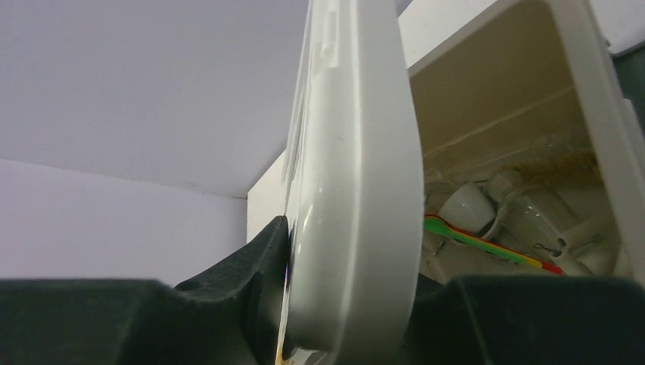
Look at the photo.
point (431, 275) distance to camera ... 37 centimeters
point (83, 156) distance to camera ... 79 centimeters
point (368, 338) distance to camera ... 6 centimeters
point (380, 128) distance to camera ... 7 centimeters
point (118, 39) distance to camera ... 53 centimeters
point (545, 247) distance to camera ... 24 centimeters
